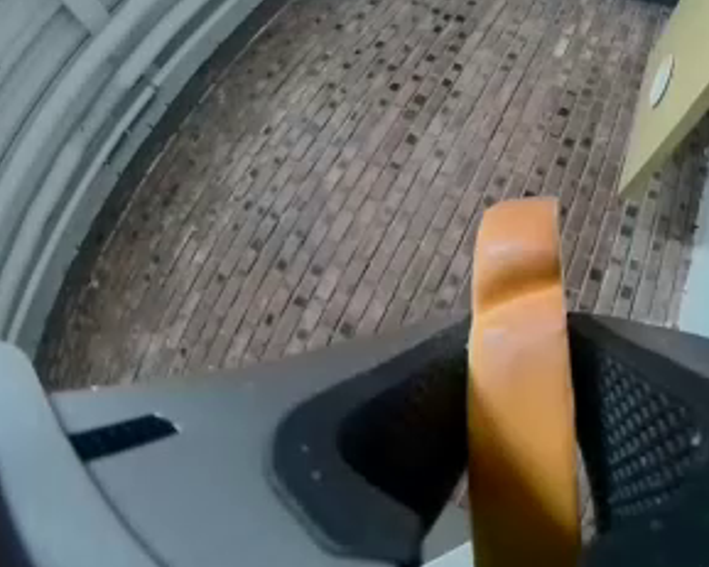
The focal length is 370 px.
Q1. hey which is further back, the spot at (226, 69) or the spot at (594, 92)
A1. Looks like the spot at (226, 69).

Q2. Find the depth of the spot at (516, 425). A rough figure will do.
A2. Around 0.1 m.

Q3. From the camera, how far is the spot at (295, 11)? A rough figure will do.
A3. That's 1.6 m.

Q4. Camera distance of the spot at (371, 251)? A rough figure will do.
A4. Approximately 1.3 m.

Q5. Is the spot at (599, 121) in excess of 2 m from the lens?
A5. No

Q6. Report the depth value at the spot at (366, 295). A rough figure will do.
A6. Close to 1.3 m.

